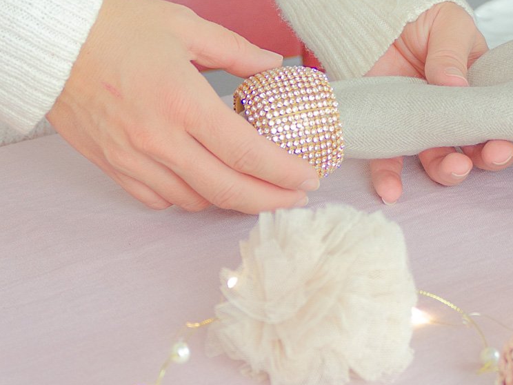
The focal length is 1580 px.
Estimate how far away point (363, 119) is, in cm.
104.2
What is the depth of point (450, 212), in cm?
100.5
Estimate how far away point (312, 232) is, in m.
0.834
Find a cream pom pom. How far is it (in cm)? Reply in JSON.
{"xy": [318, 300], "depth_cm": 80.7}
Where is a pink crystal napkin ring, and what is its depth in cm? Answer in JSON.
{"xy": [295, 113], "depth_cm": 99.8}
